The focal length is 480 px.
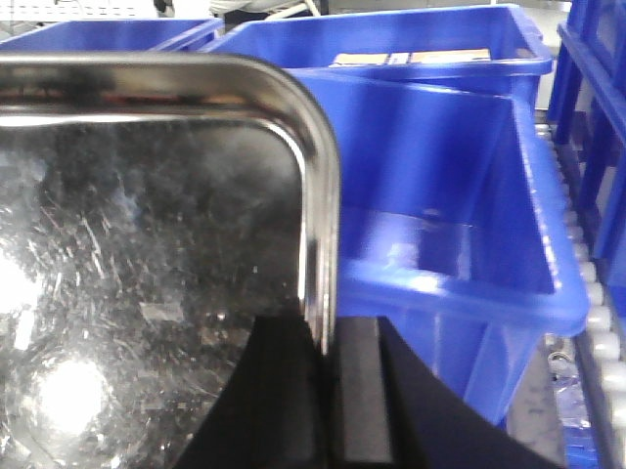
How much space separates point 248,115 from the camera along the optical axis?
15.1cm

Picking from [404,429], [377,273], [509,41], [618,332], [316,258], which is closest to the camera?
[404,429]

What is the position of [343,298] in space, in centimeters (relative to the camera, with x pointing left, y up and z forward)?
(-1.8, -4.5, 28.2)

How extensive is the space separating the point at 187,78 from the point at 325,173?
2.00 inches

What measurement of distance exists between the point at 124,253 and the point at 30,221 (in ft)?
0.115

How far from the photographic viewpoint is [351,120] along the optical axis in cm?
59.1

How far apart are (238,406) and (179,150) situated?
97mm

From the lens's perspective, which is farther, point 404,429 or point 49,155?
point 49,155

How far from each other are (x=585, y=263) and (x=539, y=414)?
0.236 m

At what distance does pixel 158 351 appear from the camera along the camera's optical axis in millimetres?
154

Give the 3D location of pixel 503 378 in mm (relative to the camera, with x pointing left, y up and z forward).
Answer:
(-115, -95, 294)

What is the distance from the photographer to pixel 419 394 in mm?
85

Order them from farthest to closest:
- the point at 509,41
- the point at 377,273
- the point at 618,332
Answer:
the point at 509,41 → the point at 618,332 → the point at 377,273

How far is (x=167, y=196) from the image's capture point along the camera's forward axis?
0.158 metres

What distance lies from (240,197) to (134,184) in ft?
0.118

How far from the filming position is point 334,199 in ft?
0.463

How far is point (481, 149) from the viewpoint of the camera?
0.557 m

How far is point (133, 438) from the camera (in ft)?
0.503

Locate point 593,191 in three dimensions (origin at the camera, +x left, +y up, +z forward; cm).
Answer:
(-32.9, 3.6, 57.3)

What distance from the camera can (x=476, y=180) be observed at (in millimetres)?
583

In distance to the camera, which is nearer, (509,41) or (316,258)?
(316,258)

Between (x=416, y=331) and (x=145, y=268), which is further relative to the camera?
(x=416, y=331)

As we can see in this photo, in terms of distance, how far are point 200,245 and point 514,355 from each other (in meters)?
0.208
